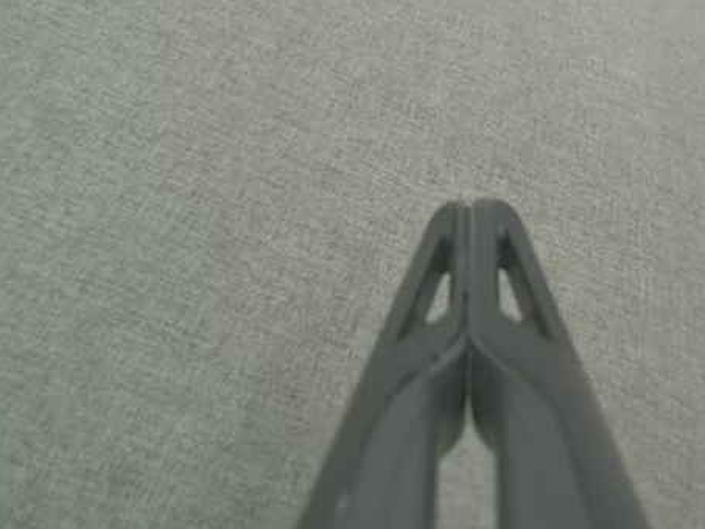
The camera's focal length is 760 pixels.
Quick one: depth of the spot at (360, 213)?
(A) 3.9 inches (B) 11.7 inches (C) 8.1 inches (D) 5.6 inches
(C) 8.1 inches
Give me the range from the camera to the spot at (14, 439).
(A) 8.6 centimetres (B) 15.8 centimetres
(B) 15.8 centimetres
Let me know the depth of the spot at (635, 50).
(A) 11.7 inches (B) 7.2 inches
(A) 11.7 inches
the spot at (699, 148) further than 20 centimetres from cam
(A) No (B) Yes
(B) Yes
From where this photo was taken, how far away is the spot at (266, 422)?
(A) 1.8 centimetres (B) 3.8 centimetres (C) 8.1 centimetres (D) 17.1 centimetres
(D) 17.1 centimetres
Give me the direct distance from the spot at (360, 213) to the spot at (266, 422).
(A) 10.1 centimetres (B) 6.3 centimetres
(B) 6.3 centimetres
